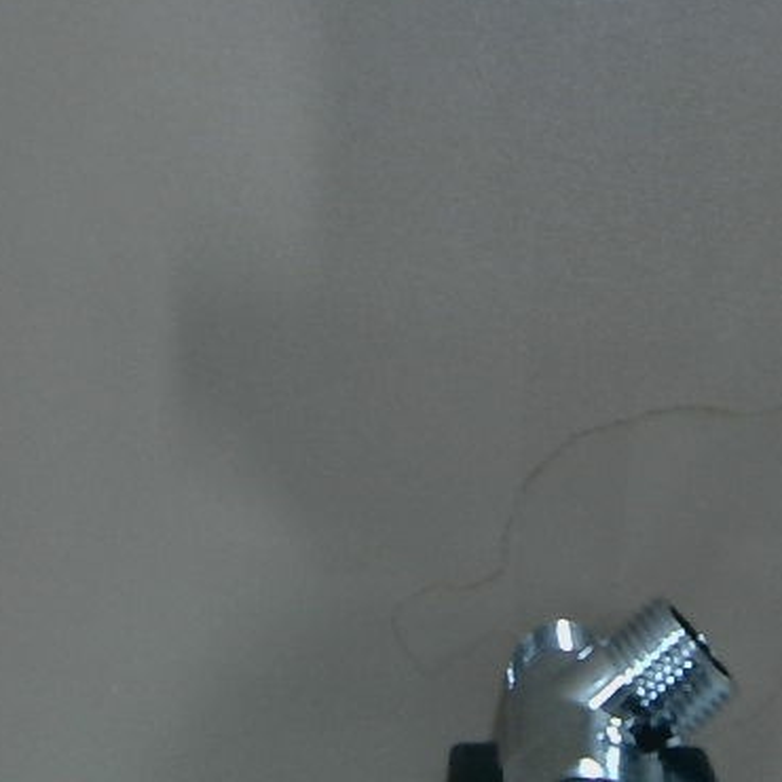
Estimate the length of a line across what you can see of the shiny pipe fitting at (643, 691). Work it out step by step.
True size ≈ 4.2 cm
Edges: (506, 691), (730, 691)
Size in pixels = 730 - 506 = 224 px
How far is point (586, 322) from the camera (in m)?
0.19
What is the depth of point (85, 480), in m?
0.20
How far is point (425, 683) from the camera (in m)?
0.20
